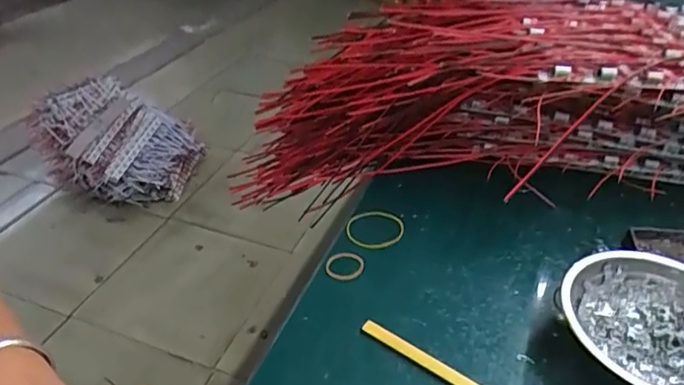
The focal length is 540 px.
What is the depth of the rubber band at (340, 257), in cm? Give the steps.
Edge pixels: (324, 266), (364, 266)
Physical span ≈ 3.3 cm
Span in the image = 364 - 324 = 40 px
Depth = focal length × physical span / span in the image = 540 × 3.3 / 40 = 44.5 cm
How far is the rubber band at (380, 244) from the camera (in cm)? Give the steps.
Edge pixels: (344, 230), (404, 230)
Physical span ≈ 5.3 cm
Span in the image = 404 - 344 = 60 px
Depth = focal length × physical span / span in the image = 540 × 5.3 / 60 = 47.7 cm
